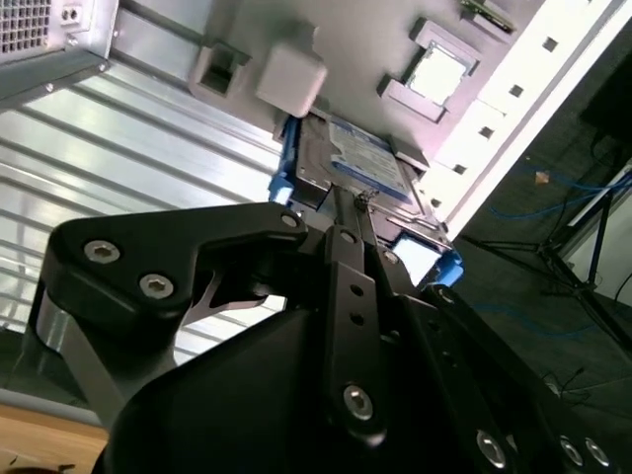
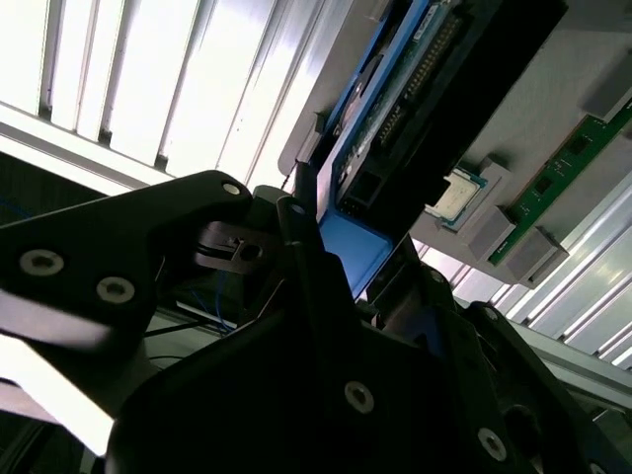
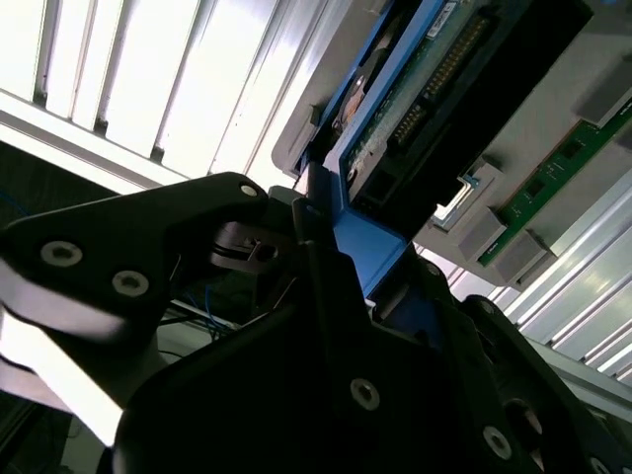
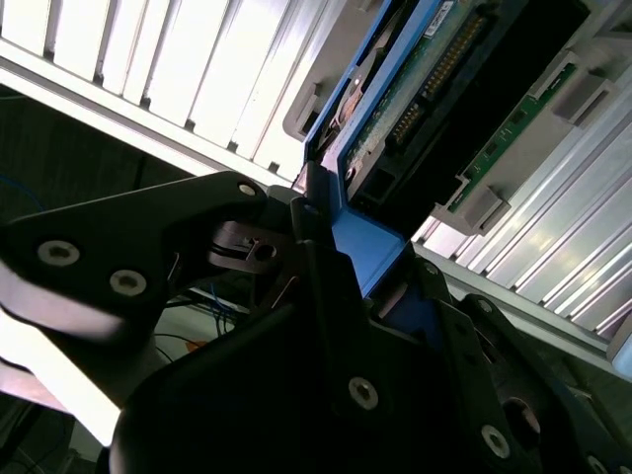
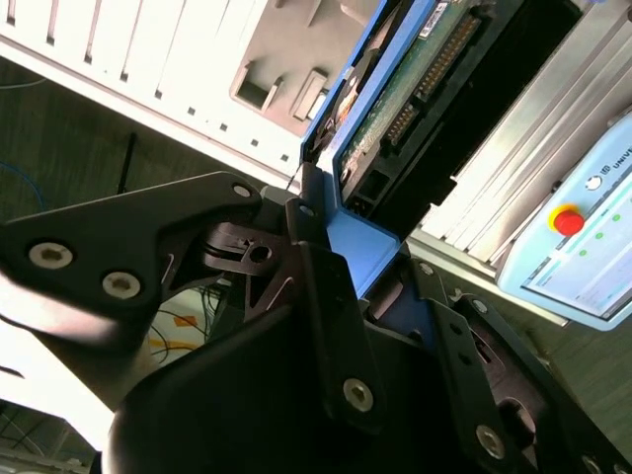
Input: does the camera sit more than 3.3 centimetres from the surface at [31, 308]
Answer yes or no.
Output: Yes
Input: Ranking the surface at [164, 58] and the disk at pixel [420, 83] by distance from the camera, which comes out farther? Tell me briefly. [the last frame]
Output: I'd go with the surface at [164, 58].
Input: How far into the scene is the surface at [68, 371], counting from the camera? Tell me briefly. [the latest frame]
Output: The surface at [68, 371] sits about 6.4 centimetres away.
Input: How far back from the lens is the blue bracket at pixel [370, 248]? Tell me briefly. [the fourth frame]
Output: Somewhere near 13.4 centimetres.
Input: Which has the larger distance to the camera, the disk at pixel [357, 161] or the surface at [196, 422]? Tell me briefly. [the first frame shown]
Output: The disk at pixel [357, 161] sits farther back.
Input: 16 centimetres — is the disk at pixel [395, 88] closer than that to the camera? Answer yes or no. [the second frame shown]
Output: Yes
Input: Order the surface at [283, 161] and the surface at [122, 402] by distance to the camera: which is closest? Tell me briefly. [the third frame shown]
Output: the surface at [122, 402]
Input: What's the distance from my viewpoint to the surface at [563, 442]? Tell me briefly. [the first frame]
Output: That's 7.9 centimetres.
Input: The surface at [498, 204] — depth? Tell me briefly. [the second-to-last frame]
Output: Estimated at 32.7 centimetres.
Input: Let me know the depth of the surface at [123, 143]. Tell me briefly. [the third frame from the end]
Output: Roughly 26.6 centimetres from the viewpoint.
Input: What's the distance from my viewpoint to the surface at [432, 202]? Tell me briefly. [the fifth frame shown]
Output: The surface at [432, 202] sits about 12.6 centimetres away.
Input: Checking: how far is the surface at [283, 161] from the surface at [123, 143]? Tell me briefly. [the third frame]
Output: The distance is about 11.2 centimetres.
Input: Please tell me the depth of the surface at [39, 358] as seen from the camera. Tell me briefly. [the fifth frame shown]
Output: I'd estimate 6.6 centimetres.
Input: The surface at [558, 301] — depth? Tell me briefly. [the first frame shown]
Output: 151.5 centimetres from the camera.
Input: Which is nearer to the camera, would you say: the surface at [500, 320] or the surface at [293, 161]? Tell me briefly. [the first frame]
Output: I'd say the surface at [293, 161].
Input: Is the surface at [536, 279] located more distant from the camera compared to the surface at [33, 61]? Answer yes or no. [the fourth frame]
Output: Yes
